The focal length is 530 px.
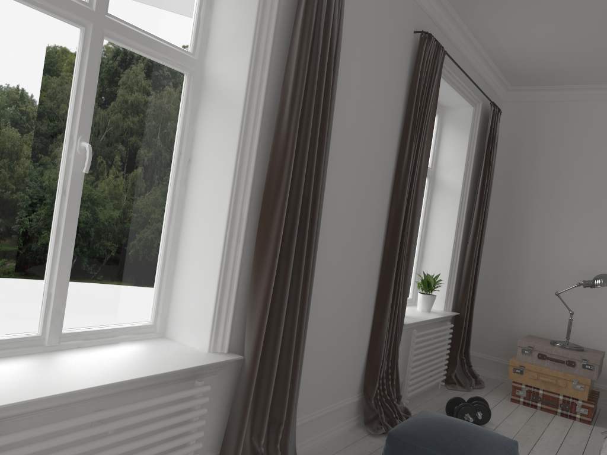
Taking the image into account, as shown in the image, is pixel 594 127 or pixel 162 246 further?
pixel 594 127

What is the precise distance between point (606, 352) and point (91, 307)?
184 inches

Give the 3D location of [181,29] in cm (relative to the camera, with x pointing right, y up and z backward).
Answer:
(-55, 90, -238)

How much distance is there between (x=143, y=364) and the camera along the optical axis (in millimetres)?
2011

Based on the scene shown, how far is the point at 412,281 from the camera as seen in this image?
506 centimetres

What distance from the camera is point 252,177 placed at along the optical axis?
2347 millimetres

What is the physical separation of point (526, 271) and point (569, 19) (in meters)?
2.51

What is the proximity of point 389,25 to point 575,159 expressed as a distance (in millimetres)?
2933

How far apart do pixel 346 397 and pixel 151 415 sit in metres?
1.78

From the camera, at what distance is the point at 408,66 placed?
357 cm

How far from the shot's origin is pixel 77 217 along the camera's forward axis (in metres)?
2.05

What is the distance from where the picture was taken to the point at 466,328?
198 inches

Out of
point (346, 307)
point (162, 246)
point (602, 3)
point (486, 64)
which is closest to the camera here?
point (162, 246)

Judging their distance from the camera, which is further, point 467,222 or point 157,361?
point 467,222

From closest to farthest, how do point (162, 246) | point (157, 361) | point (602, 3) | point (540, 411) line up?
point (157, 361) < point (162, 246) < point (602, 3) < point (540, 411)

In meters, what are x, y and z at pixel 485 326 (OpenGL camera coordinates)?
(1.92, -1.04, -5.52)

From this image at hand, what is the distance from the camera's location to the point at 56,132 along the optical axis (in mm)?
1959

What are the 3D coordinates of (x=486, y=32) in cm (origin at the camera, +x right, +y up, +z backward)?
(147, 156, -421)

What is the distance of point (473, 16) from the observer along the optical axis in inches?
155

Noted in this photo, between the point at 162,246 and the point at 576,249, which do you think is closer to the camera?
the point at 162,246

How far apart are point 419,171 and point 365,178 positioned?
2.23 ft

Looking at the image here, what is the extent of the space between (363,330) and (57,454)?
7.28 feet

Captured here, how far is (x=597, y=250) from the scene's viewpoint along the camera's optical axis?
197 inches
